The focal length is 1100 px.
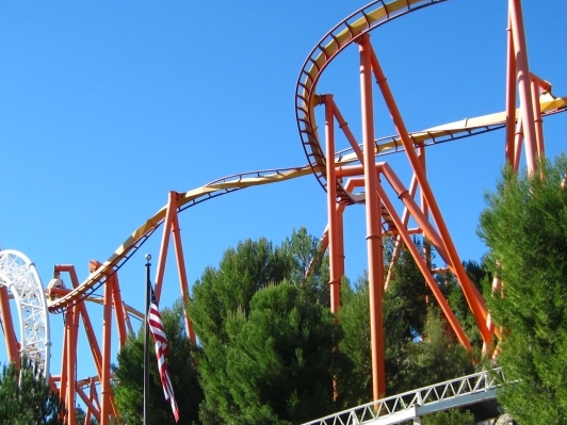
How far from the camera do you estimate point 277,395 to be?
25880mm

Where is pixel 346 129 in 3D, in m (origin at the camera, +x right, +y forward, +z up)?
(1.72, 30.00, 2.25)

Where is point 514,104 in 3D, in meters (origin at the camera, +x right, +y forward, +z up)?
(5.28, 25.45, 2.46)

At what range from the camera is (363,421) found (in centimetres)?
2314

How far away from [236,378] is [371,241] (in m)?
4.82

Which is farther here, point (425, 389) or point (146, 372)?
point (425, 389)

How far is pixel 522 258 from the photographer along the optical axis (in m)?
18.2

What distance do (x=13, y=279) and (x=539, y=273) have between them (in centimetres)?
1965

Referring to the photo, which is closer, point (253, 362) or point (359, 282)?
point (253, 362)

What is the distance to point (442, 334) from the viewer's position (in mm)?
29314

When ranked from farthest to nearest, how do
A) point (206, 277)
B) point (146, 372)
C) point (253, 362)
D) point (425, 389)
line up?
point (206, 277) > point (253, 362) > point (425, 389) > point (146, 372)

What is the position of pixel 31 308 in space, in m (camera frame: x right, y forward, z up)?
(-7.39, 31.99, -2.81)

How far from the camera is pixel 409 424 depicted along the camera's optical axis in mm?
24423

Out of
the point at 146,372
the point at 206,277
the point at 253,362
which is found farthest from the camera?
the point at 206,277

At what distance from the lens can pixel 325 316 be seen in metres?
26.7

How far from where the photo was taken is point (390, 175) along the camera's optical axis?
29.3 m

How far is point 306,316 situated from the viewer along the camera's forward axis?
26.6 meters

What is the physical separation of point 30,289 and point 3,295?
6.77 meters

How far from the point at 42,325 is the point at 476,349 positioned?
40.2 feet

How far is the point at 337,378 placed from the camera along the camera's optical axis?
26.7 metres

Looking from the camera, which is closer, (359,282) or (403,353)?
(403,353)

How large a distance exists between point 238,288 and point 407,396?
6.52 metres

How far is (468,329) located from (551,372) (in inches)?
572
